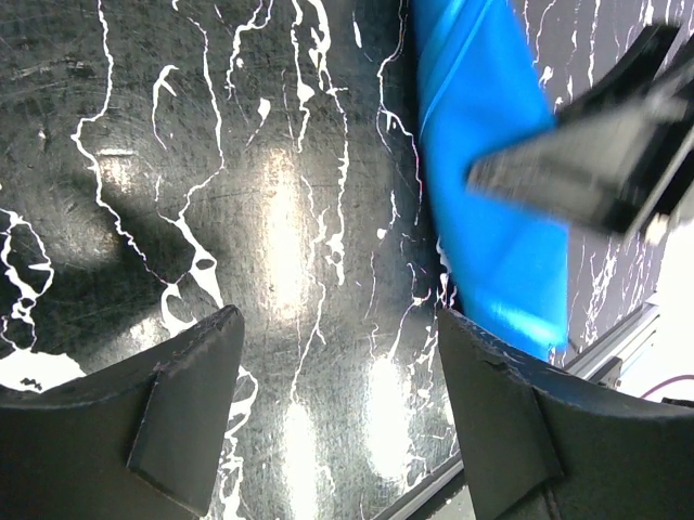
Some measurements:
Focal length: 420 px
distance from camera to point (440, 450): 0.322 meters
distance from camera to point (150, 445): 0.076 meters
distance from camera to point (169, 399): 0.084 meters
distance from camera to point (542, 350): 0.257 meters
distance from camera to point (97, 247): 0.139 meters
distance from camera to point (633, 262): 0.558 meters
